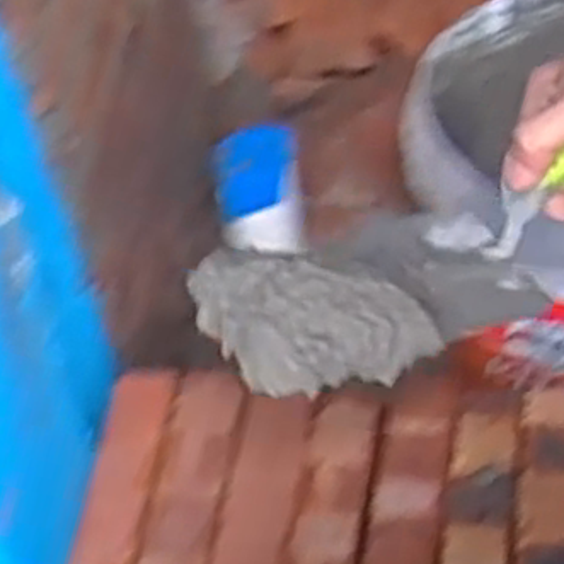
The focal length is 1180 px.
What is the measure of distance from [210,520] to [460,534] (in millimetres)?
175

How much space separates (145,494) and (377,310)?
0.309 m

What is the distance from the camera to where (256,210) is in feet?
3.885

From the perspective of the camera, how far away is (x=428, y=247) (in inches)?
26.78

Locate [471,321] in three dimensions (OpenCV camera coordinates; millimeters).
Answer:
(103, 21, 639)

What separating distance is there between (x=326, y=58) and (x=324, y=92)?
1.91 inches

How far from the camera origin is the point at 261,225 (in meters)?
1.198

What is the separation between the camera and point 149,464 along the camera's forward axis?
2.798 ft

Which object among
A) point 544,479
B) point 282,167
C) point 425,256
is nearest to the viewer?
point 425,256

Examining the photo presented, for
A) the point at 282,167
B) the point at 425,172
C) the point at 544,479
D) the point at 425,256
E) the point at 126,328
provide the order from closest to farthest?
the point at 425,256
the point at 544,479
the point at 425,172
the point at 126,328
the point at 282,167

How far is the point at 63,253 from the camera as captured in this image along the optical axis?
819mm

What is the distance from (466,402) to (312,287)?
0.983 ft

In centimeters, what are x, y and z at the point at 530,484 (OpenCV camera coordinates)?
(17.2, 14.0, 80.3)

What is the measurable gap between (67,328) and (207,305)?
0.210 m

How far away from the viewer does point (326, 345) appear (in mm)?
585

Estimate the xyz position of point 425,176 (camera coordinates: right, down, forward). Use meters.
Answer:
(0.110, -0.081, 0.908)

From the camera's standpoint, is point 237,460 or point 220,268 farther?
point 237,460

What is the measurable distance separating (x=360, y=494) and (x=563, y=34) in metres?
0.488

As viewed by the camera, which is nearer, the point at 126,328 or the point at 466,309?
the point at 466,309

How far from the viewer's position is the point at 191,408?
0.885m

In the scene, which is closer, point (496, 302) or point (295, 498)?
point (496, 302)

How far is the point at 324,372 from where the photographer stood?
0.585m

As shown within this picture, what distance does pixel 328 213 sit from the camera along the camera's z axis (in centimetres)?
133.1
